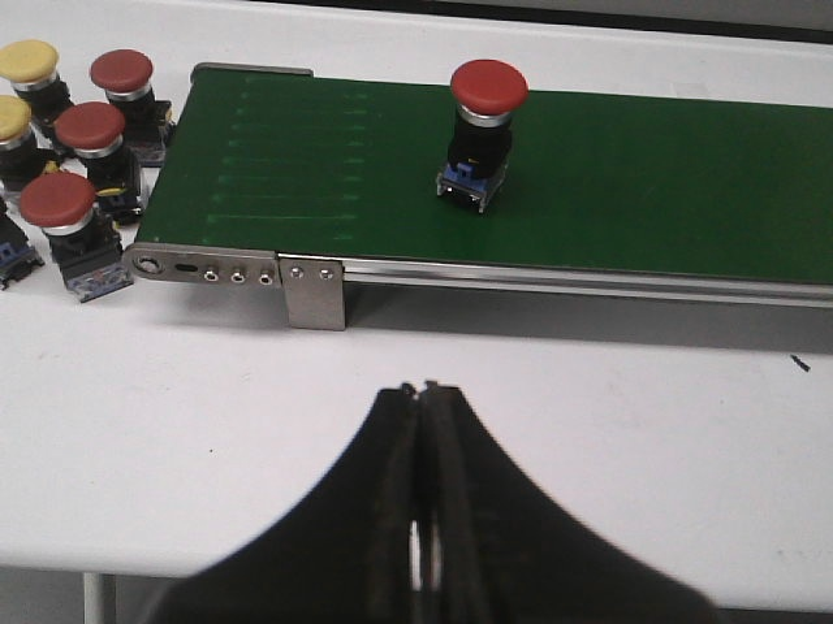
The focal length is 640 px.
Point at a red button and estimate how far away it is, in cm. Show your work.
Pixel: (490, 87)
Edge pixels: (452, 87), (527, 87)
Span in pixels = 527 - 452 = 75 px
Actual span ~ 3.7 cm
Distance = focal length * actual span / span in pixels = 640 * 3.7 / 75 = 31.6 cm
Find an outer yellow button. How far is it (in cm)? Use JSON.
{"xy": [27, 61], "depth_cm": 40.6}
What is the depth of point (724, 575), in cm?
32.2
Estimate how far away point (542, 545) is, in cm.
6.8
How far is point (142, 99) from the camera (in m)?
0.42
